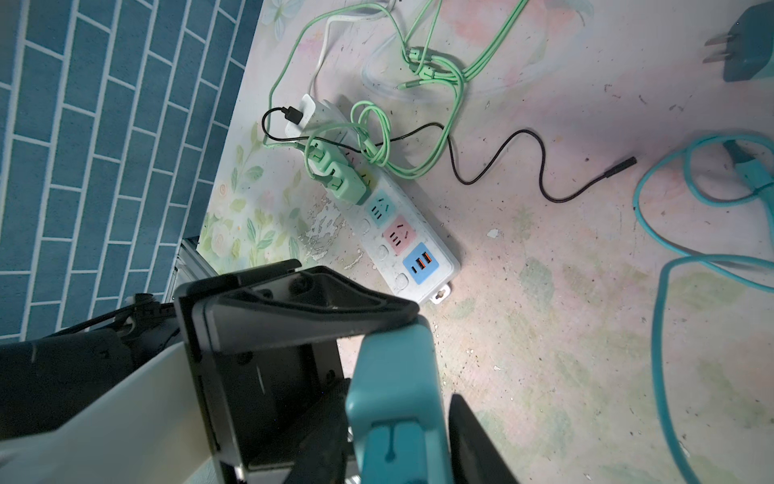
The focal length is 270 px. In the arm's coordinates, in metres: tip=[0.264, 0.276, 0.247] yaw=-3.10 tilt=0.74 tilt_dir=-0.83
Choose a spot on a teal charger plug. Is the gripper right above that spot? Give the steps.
Teal charger plug: pixel (393, 368)
Going straight down, the gripper lands at: (498, 318)
Offset right in the picture ≈ 0.009 m (measured in the arm's xy plane; from this camera angle, the point appears left of the landing spot)
Offset up in the picture ≈ 0.018 m (measured in the arm's xy plane; from this camera angle, the point appears below the landing spot)
Picture right, in the arm's axes = (cos(yaw), sin(yaw)) = (cos(-3.10), sin(-3.10)) = (-0.999, -0.042)
Picture up, in the arm's axes = (-sin(yaw), cos(yaw)) = (0.042, -0.999)
Move = offset right * picture right + offset up * picture up = 0.009 * (-0.999, -0.042) + 0.018 * (0.042, -0.999) = (-0.008, -0.018) m
Target = tip + move = (0.264, 0.276) + (-0.008, -0.018) = (0.256, 0.258) m
Distance to move = sqrt((-0.008)^2 + (-0.018)^2) = 0.01970 m
Lined up (within 0.02 m)? 0.01970 < 0.02, so yes
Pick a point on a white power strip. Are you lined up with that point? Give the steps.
White power strip: pixel (448, 271)
Going straight down, the gripper lands at: (498, 318)
Offset right in the picture ≈ -0.044 m
Offset up in the picture ≈ 0.047 m
Picture right, in the arm's axes = (cos(yaw), sin(yaw)) = (cos(-3.10), sin(-3.10)) = (-0.999, -0.042)
Picture up, in the arm's axes = (-sin(yaw), cos(yaw)) = (0.042, -0.999)
Move = offset right * picture right + offset up * picture up = -0.044 * (-0.999, -0.042) + 0.047 * (0.042, -0.999) = (0.046, -0.045) m
Target = tip + move = (0.264, 0.276) + (0.046, -0.045) = (0.310, 0.231) m
Distance to move = sqrt(0.046^2 + (-0.045)^2) = 0.064 m
Lined up (within 0.02 m)? 0.064 >= 0.02, so no
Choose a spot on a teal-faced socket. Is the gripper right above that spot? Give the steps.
Teal-faced socket: pixel (379, 207)
Going straight down, the gripper lands at: (498, 318)
Offset right in the picture ≈ -0.131 m
Offset up in the picture ≈ 0.122 m
Picture right, in the arm's axes = (cos(yaw), sin(yaw)) = (cos(-3.10), sin(-3.10)) = (-0.999, -0.042)
Picture up, in the arm's axes = (-sin(yaw), cos(yaw)) = (0.042, -0.999)
Move = offset right * picture right + offset up * picture up = -0.131 * (-0.999, -0.042) + 0.122 * (0.042, -0.999) = (0.136, -0.116) m
Target = tip + move = (0.264, 0.276) + (0.136, -0.116) = (0.400, 0.160) m
Distance to move = sqrt(0.136^2 + (-0.116)^2) = 0.179 m
Lined up (within 0.02 m)? 0.179 >= 0.02, so no
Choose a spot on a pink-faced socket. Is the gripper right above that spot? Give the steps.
Pink-faced socket: pixel (398, 237)
Going straight down, the gripper lands at: (498, 318)
Offset right in the picture ≈ -0.105 m
Offset up in the picture ≈ 0.084 m
Picture right, in the arm's axes = (cos(yaw), sin(yaw)) = (cos(-3.10), sin(-3.10)) = (-0.999, -0.042)
Picture up, in the arm's axes = (-sin(yaw), cos(yaw)) = (0.042, -0.999)
Move = offset right * picture right + offset up * picture up = -0.105 * (-0.999, -0.042) + 0.084 * (0.042, -0.999) = (0.108, -0.080) m
Target = tip + move = (0.264, 0.276) + (0.108, -0.080) = (0.372, 0.196) m
Distance to move = sqrt(0.108^2 + (-0.080)^2) = 0.134 m
Lined up (within 0.02 m)? 0.134 >= 0.02, so no
